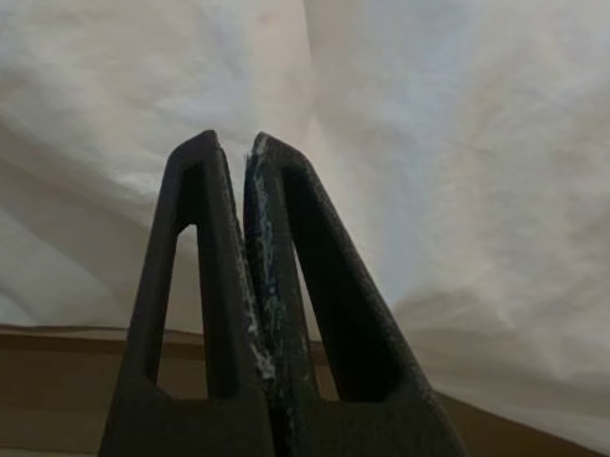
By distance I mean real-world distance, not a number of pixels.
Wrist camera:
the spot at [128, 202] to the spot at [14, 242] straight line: 16.0 cm.
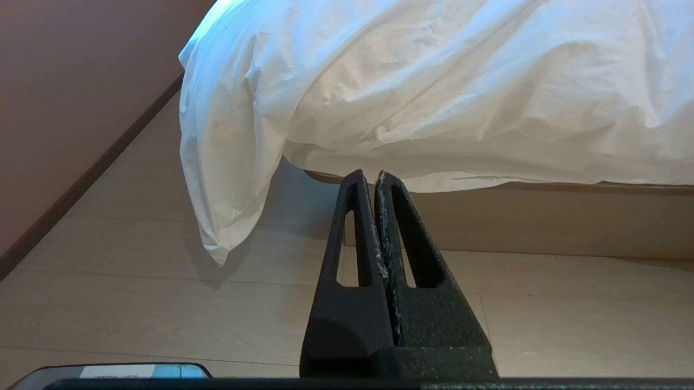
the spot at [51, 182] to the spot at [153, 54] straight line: 69.8 cm.
